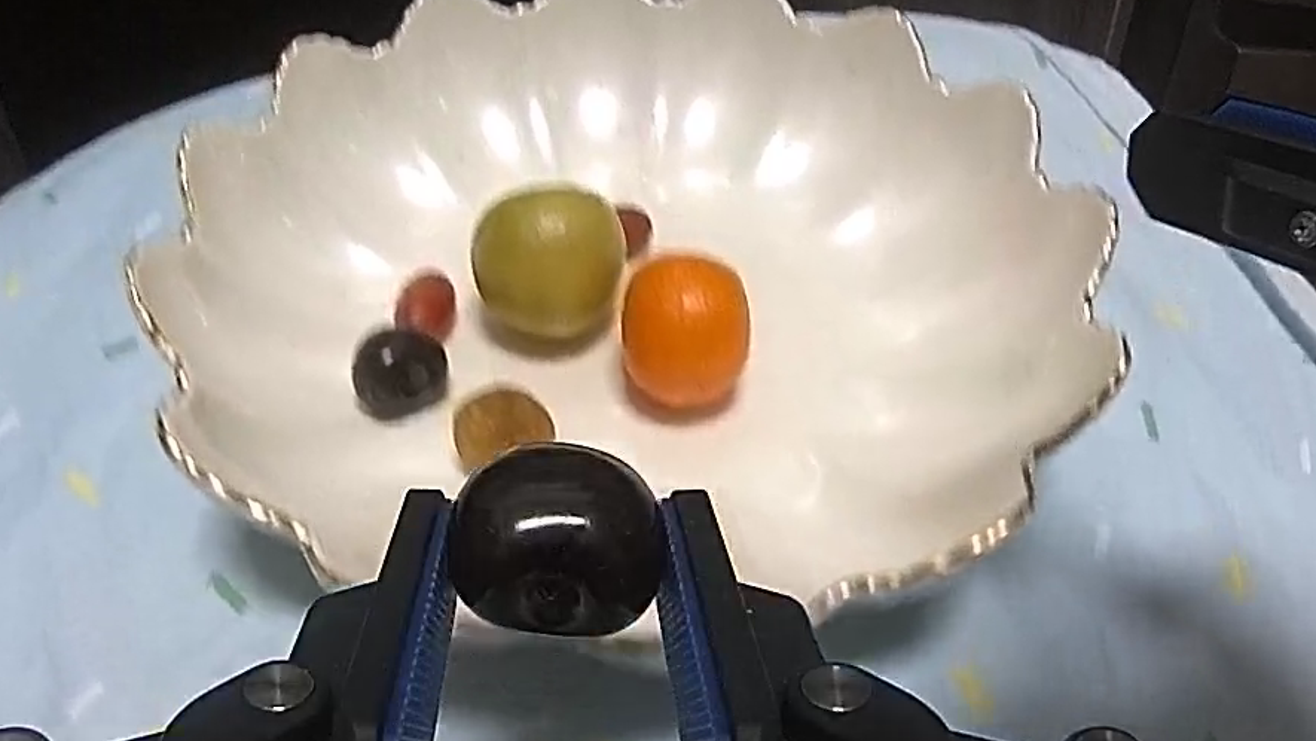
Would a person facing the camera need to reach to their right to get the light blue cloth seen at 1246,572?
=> no
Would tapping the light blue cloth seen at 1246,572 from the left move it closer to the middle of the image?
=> no
